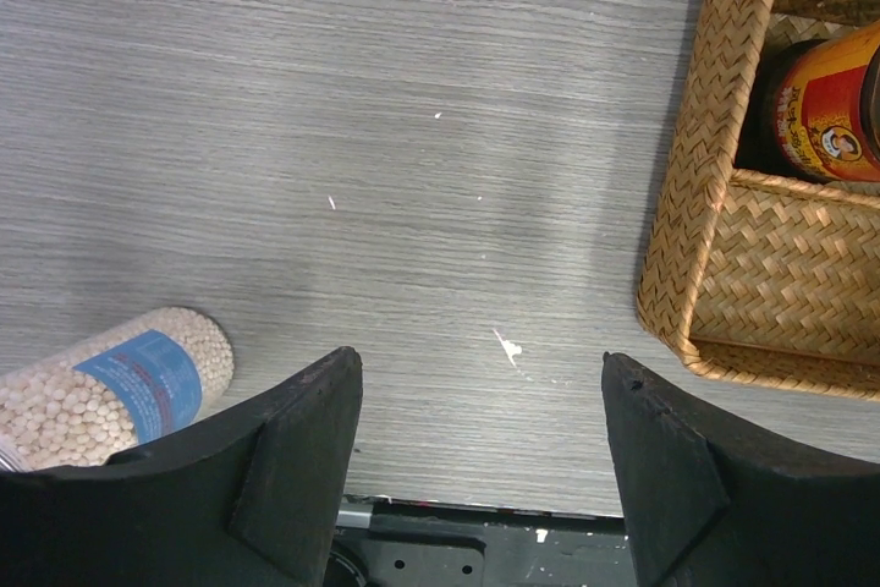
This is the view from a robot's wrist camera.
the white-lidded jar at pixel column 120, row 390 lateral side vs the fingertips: left
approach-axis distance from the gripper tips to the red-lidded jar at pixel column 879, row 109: 7 cm
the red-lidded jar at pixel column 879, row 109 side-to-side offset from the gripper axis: right: 12 cm
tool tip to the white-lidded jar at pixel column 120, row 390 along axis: 2 cm
